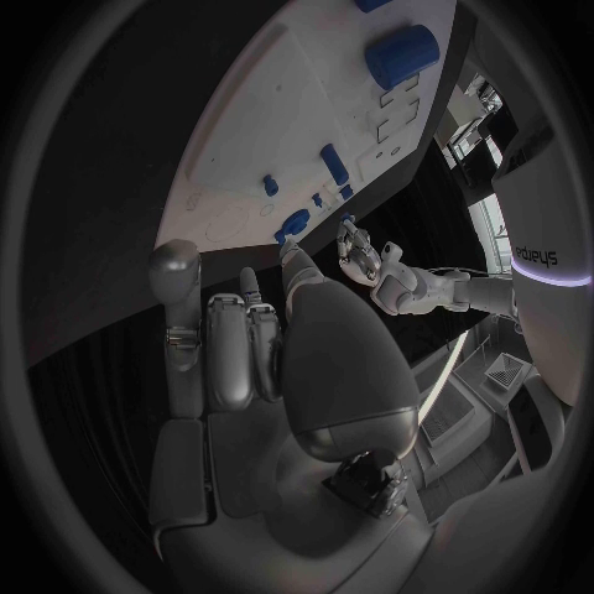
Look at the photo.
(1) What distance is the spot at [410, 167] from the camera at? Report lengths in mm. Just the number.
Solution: 397
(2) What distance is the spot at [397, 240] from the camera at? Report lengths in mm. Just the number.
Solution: 1180
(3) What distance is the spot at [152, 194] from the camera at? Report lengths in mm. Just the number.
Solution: 103
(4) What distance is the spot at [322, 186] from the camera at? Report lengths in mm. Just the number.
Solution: 261
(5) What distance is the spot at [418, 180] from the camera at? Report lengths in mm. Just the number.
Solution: 1059
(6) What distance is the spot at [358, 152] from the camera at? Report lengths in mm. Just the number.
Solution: 211
